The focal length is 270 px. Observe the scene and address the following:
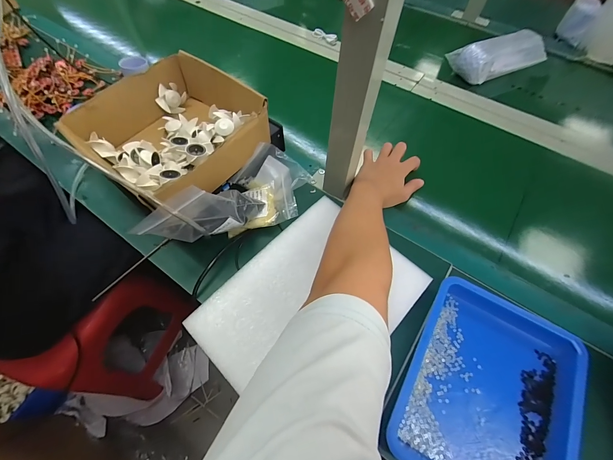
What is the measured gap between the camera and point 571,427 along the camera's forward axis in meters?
0.28

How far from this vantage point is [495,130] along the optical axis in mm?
511

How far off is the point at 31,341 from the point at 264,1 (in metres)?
1.21

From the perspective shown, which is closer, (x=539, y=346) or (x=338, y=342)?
(x=338, y=342)

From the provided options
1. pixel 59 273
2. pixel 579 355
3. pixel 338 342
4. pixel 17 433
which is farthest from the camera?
pixel 17 433

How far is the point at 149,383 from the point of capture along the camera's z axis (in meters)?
0.92

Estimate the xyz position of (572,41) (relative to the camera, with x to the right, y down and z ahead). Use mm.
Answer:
(687, -486, 691)

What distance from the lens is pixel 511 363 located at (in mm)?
327

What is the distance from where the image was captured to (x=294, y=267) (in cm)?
34.8

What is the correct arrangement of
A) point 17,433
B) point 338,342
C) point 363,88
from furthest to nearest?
point 17,433, point 363,88, point 338,342

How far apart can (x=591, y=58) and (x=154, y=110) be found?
1.07 meters

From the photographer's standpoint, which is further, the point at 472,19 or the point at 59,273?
the point at 472,19

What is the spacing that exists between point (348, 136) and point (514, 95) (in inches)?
22.95

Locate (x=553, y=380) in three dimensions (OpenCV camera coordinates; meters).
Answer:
(0.290, 0.176, 0.314)

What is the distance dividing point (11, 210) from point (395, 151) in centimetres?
76.5

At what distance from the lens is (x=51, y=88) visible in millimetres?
539

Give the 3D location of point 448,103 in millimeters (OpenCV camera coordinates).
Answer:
(307, -274, 579)

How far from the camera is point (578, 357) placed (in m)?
0.31

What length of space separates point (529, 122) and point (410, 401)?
551 mm

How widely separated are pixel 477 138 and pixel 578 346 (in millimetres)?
404

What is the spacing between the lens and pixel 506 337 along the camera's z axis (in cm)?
34.0

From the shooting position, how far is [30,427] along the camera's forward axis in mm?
738
